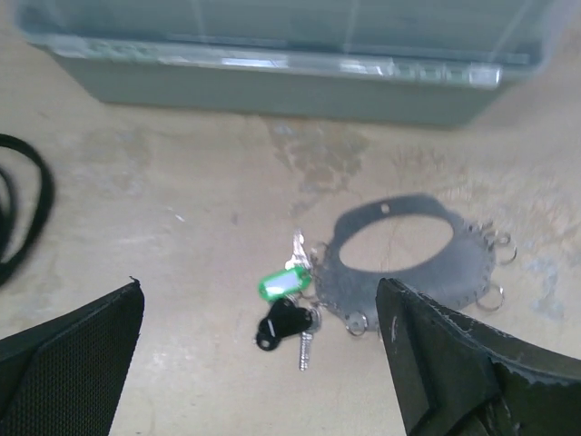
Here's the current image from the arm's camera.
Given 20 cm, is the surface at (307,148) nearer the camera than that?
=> no
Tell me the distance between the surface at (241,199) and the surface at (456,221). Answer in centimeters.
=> 21.0 cm
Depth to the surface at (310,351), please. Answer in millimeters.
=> 340 mm
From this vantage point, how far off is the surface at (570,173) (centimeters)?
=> 39.7 cm
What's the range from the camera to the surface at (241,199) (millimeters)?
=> 384 mm
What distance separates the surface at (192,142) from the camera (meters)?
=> 0.403 m
